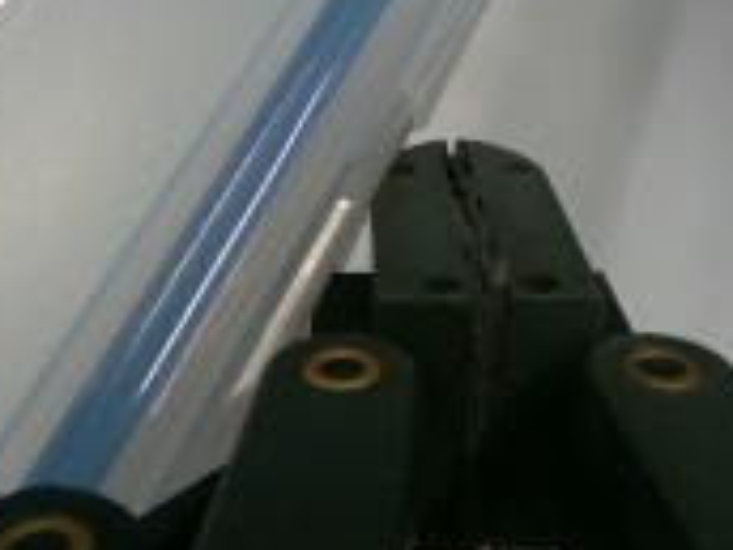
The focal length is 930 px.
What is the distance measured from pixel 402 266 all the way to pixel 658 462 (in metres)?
0.030

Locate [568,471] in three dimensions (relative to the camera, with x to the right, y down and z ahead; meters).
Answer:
(0.018, 0.017, 0.082)

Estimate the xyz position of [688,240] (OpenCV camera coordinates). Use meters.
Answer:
(0.053, -0.006, 0.152)

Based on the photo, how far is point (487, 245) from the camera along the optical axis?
0.089 meters

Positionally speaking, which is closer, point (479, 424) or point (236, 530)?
point (236, 530)

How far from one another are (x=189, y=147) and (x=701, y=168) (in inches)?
3.43

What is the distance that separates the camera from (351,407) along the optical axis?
0.070m

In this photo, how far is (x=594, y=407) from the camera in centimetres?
7.2

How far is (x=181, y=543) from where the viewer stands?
67 millimetres

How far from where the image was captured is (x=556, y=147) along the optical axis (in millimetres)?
158

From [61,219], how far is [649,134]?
0.100m

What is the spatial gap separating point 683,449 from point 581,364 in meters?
0.017

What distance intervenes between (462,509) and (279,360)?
2.3 cm

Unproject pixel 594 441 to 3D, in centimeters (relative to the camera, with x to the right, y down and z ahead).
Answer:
(1.7, 1.3, 7.2)

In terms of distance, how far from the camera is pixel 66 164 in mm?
146

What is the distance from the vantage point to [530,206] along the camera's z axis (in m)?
0.095

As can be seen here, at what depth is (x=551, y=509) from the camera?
0.084 metres

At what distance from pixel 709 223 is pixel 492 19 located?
0.053 meters

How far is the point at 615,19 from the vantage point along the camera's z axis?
0.171m
